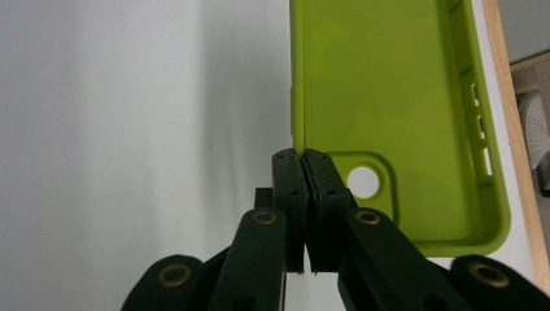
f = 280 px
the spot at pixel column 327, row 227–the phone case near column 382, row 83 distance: 5.9 centimetres.
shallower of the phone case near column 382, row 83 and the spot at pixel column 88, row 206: The phone case near column 382, row 83.
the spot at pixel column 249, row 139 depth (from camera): 18.7 centimetres.
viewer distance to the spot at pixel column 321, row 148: 10.0 centimetres.
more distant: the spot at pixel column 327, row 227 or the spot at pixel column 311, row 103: The spot at pixel column 311, row 103.
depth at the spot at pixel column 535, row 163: 144.7 centimetres.
